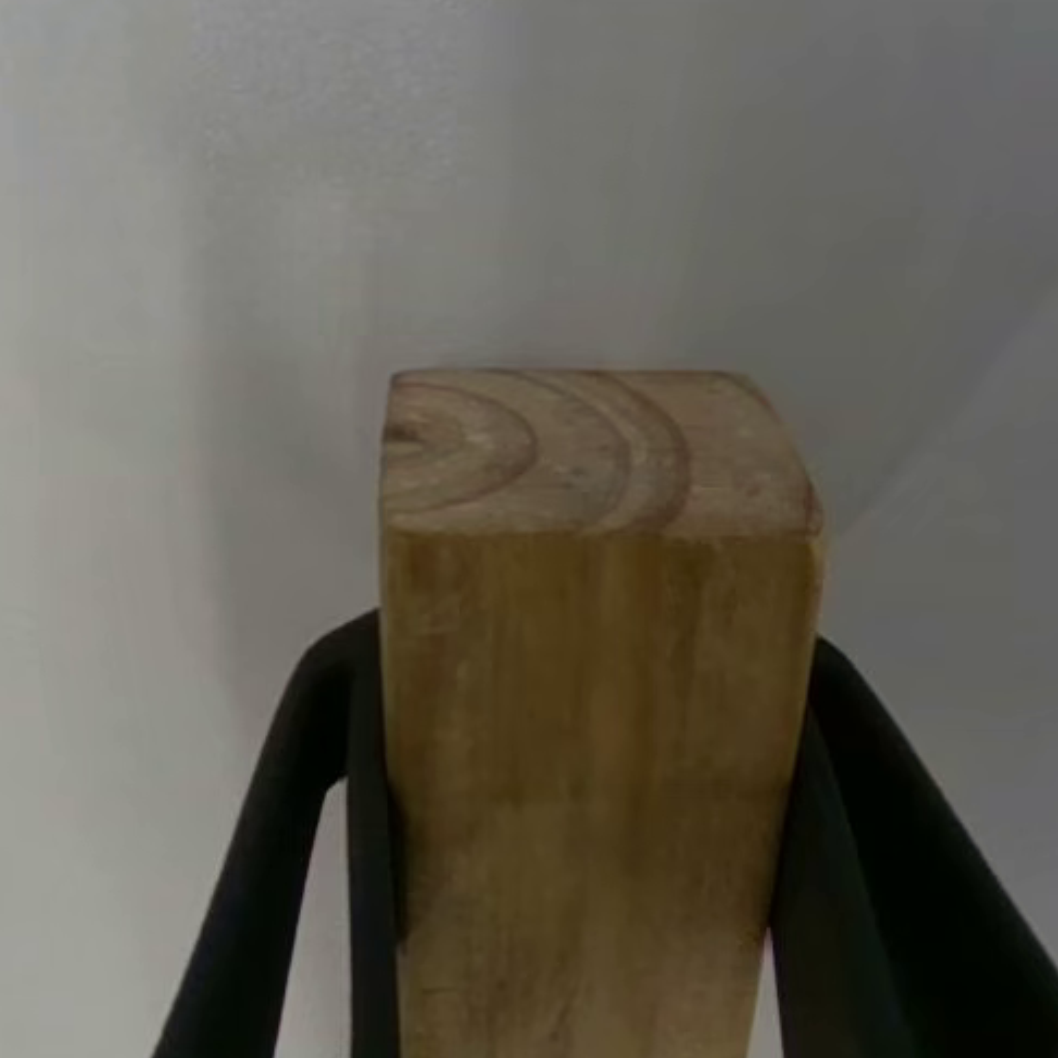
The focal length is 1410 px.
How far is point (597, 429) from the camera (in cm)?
11.1
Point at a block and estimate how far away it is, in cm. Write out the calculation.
Location: (591, 769)
Opposite edges: (388, 761), (795, 761)
Apparent size = 795 - 388 = 407 px
Physical size ~ 3.0 cm
Depth = focal length * physical size / apparent size = 1410 * 3.0 / 407 = 10.4 cm
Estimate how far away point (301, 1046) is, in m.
0.164
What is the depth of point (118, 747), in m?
0.146
